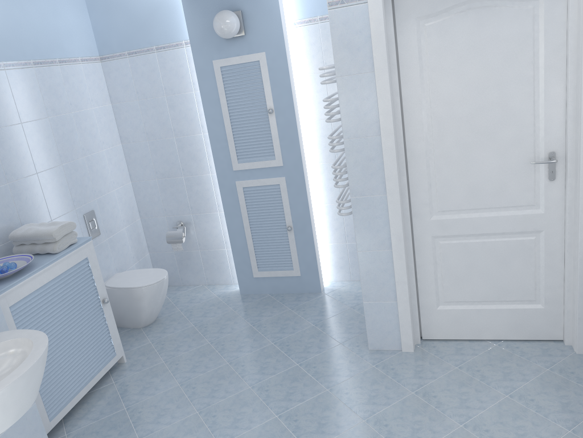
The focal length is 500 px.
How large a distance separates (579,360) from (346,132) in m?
1.79

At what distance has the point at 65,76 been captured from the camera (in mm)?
3669

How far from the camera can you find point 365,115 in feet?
8.87

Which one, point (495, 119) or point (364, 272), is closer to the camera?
point (495, 119)

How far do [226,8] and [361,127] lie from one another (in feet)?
4.86

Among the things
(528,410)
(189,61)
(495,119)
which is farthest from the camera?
(189,61)

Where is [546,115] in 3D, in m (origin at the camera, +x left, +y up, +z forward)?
(-1.31, 0.53, 2.58)

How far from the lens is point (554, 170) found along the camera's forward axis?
8.71 feet

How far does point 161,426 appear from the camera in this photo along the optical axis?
2.78 meters

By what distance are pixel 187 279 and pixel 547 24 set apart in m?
3.38

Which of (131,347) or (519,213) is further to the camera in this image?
(131,347)

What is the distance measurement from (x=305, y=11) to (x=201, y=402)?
2673 mm

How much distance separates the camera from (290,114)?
362cm

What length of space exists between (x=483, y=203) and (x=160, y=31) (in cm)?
269

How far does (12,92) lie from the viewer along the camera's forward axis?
320 cm

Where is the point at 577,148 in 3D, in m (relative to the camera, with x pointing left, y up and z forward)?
(-1.43, 0.35, 2.52)

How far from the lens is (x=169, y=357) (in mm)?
3453

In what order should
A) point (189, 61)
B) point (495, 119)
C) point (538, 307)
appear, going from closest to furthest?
point (495, 119)
point (538, 307)
point (189, 61)

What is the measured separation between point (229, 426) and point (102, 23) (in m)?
3.15

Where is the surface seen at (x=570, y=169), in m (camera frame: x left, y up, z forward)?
(-1.44, 0.26, 2.60)

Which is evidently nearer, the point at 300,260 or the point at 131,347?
the point at 131,347

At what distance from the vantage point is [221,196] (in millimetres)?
3978

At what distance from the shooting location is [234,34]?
340 centimetres
